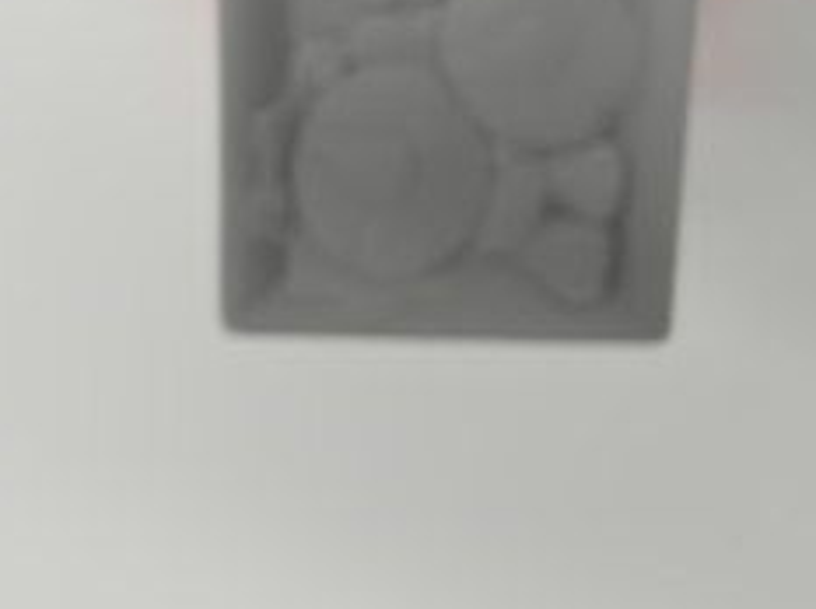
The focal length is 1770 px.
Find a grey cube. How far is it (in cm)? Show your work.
Location: (457, 1)
Opposite edges: (224, 73), (686, 84)
Size in the image = √((686 - 224)² + (84 - 73)²) = 462 px
Actual size ≈ 5.3 cm
Distance = focal length × actual size / size in the image = 1770 × 5.3 / 462 = 20.3 cm
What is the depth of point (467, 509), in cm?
33.5
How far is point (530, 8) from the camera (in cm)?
20.2
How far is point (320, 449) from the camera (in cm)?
33.2
